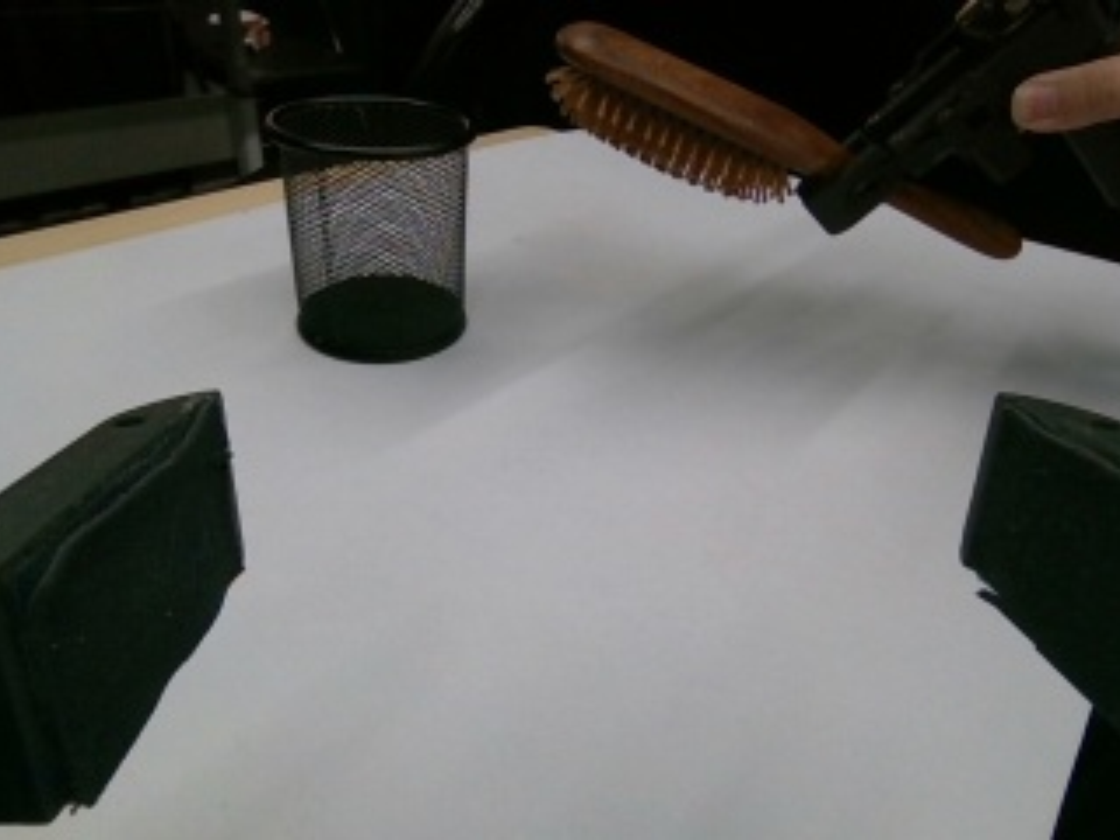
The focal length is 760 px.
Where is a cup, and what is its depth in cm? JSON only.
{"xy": [376, 159], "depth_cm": 29.6}
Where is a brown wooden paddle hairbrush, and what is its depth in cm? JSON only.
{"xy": [670, 113], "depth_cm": 32.7}
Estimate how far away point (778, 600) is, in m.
0.254
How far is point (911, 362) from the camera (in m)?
0.397
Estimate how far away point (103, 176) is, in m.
1.640
